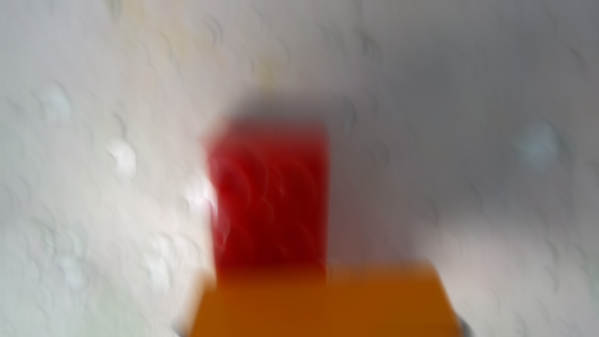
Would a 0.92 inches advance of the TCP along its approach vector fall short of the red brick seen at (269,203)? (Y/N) N
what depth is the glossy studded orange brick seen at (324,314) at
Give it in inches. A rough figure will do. 3
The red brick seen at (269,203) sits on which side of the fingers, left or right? left
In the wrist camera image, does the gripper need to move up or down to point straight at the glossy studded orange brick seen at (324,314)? up
